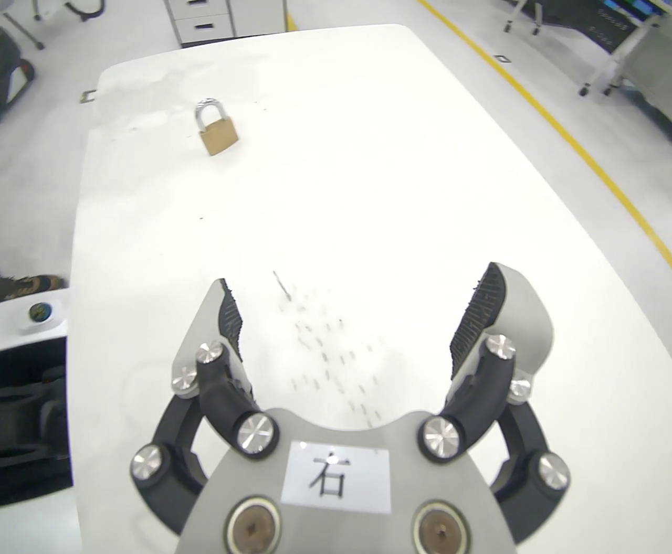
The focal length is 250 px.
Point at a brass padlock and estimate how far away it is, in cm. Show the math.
Pixel: (218, 135)
Edge pixels: (199, 131), (230, 117)
Span in the image = sqrt((230 - 199)^2 + (131 - 117)^2) = 34 px
True span ≈ 4.1 cm
Distance = focal length * true span / span in the image = 250 * 4.1 / 34 = 30.1 cm
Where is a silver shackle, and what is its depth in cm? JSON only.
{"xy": [203, 103], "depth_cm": 29.0}
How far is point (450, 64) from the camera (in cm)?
188.2
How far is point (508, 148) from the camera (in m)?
0.34
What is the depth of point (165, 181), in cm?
29.9
